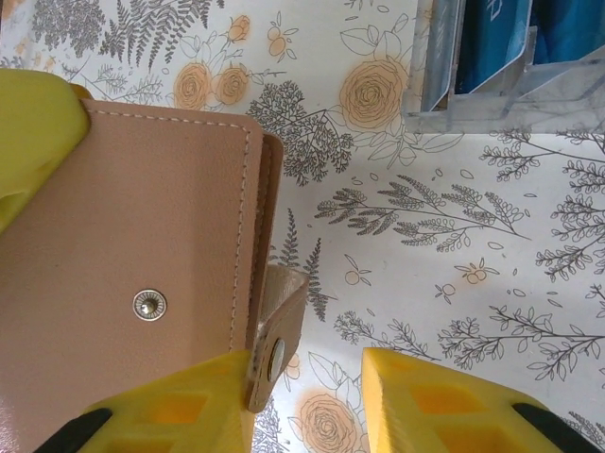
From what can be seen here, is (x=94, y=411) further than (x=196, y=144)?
No

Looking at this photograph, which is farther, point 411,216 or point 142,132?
point 411,216

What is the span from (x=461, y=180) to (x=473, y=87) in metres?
0.055

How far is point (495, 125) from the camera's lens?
0.541 feet

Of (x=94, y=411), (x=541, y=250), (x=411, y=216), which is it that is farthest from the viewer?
(x=411, y=216)

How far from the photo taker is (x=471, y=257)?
0.587 feet

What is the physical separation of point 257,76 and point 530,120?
167mm

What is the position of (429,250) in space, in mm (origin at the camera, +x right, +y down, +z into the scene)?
(64, 13, 189)

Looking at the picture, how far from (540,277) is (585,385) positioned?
0.156 ft

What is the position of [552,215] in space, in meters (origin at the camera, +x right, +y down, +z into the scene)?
(0.110, -0.005, 0.162)

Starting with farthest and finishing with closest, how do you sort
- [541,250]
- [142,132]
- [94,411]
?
[541,250]
[142,132]
[94,411]

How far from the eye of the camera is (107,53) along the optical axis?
33.7 cm

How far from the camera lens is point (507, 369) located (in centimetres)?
17.0

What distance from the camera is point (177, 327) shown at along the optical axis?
0.096 metres

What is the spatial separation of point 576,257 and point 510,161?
0.164 feet

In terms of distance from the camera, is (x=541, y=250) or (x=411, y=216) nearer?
(x=541, y=250)

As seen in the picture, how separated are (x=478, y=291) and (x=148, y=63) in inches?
11.89

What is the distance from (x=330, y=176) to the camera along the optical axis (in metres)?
0.219

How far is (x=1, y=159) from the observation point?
77 millimetres

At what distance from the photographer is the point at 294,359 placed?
8.99 inches

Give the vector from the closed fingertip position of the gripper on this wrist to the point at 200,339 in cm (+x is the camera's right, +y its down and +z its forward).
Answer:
(-2.8, -0.6, 0.3)

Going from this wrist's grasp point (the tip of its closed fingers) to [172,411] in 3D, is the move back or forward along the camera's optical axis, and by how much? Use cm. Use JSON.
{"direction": "back", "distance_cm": 2.1}

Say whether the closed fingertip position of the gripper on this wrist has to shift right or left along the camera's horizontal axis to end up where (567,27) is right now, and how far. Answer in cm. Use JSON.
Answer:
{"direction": "right", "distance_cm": 7.1}

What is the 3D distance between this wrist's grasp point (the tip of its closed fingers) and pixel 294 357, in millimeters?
143

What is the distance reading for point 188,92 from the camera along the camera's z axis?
0.282 meters

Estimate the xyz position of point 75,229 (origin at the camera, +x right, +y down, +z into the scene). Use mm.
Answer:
(-58, 1, 93)

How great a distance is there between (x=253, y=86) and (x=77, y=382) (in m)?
0.204
